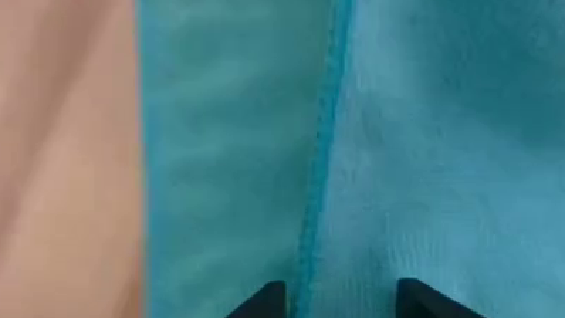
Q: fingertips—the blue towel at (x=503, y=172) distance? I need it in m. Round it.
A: The separation between the fingertips and the blue towel at (x=503, y=172) measures 0.06 meters.
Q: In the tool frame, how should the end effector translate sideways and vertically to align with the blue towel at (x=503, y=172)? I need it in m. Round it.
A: The in-plane displacement from the gripper axis to the blue towel at (x=503, y=172) amounts to 0.05 meters to the right and 0.02 meters up.
